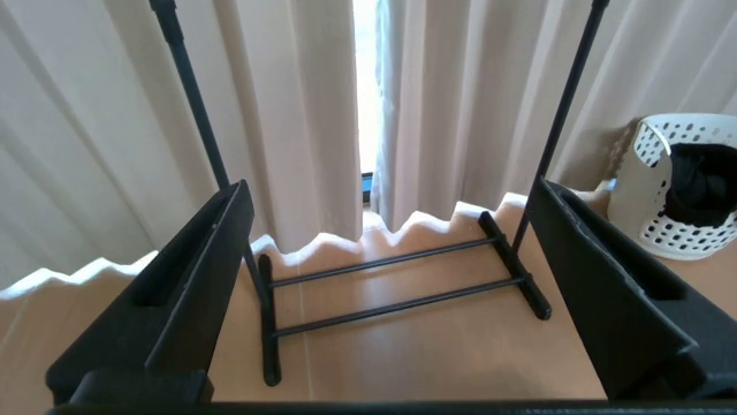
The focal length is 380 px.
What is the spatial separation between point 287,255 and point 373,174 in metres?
0.384

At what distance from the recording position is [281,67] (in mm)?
856

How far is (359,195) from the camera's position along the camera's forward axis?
1.137 meters

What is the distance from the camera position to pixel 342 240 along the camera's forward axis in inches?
50.24

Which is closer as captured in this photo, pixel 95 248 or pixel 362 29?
pixel 362 29

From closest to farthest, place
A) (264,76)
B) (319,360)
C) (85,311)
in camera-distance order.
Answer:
1. (264,76)
2. (319,360)
3. (85,311)

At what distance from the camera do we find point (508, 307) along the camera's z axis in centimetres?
106.7

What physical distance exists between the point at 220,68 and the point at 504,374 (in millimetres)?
983

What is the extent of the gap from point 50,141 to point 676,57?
163.6 centimetres

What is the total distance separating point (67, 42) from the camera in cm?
72.2

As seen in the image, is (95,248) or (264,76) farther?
(95,248)

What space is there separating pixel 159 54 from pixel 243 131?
0.238 meters

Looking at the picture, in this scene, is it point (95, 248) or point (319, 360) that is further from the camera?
point (95, 248)

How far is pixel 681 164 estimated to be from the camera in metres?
0.944

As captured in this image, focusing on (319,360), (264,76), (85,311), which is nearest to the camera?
(264,76)

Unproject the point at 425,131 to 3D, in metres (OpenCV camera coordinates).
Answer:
(0.168, -0.214, 1.065)

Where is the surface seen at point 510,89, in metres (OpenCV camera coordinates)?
(0.388, -0.318, 1.009)

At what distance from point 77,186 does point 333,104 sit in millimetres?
698

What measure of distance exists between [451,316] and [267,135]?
692mm

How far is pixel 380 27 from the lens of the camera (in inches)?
33.18

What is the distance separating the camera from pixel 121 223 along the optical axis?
1.085m

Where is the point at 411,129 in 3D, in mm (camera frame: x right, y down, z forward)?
(123, -211, 1021)

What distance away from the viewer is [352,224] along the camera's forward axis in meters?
1.204
